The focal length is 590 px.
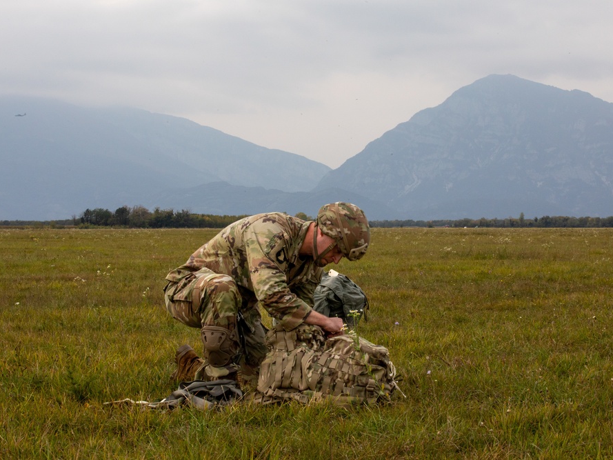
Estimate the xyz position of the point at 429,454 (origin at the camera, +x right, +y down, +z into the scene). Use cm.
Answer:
(80, 146, 383)

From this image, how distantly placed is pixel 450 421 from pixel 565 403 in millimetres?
1155

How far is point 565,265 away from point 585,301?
6.16m

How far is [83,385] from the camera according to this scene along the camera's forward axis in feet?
16.9

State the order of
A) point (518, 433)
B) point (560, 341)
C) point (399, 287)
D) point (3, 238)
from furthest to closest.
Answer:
1. point (3, 238)
2. point (399, 287)
3. point (560, 341)
4. point (518, 433)

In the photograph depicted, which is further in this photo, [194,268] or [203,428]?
[194,268]

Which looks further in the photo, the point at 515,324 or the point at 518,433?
the point at 515,324

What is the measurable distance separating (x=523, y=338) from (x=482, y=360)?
1.44 m

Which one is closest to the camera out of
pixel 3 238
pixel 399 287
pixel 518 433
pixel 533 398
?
pixel 518 433

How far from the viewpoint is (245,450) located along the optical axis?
3.77m

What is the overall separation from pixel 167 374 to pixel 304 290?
1576 millimetres

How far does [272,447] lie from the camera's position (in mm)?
3829

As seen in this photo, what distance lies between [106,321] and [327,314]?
10.6 ft

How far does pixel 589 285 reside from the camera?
39.2 feet

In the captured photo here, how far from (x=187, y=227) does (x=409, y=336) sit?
69537 mm

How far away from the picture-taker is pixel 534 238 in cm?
3113

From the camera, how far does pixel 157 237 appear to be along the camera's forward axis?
34894 mm

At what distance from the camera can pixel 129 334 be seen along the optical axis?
7477mm

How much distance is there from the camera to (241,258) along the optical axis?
5.55m

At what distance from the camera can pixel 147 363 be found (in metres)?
6.01

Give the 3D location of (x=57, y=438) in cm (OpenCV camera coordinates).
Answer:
(-174, 146, 407)

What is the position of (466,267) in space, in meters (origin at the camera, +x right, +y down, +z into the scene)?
(4.21, 0.98, 15.55)

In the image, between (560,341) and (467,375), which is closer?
(467,375)
